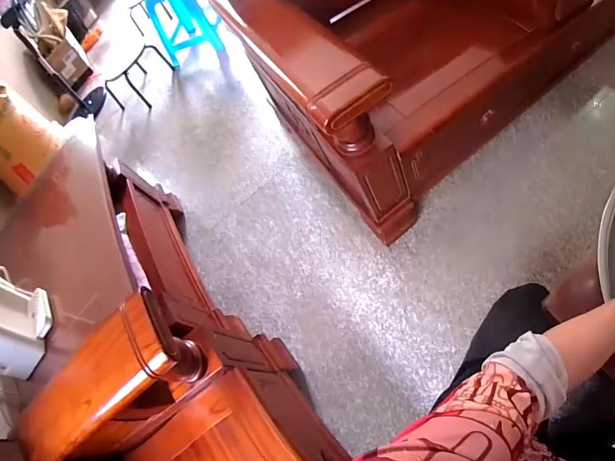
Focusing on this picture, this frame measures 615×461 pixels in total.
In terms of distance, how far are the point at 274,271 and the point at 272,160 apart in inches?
16.49

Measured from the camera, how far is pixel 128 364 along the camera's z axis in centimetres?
58.0

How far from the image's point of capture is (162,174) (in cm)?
159.2

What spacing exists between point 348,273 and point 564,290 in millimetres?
699

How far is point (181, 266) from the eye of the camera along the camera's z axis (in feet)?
3.67

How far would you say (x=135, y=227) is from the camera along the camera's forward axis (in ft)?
3.48

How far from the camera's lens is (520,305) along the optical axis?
540mm

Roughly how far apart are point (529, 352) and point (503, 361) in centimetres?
2.4

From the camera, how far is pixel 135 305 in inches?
23.75

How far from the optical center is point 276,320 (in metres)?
1.16

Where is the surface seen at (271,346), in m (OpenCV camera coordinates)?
(-0.110, 0.319, 1.031)

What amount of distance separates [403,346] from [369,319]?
0.12m

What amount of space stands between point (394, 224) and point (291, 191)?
43.3 centimetres

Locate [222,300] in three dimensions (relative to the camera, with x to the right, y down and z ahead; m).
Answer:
(-0.288, 0.230, 1.243)

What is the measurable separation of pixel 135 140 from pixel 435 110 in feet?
5.11

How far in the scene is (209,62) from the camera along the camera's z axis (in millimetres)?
1770

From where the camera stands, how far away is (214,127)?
158.8 centimetres

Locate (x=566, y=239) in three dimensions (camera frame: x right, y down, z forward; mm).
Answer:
(719, 43, 906)
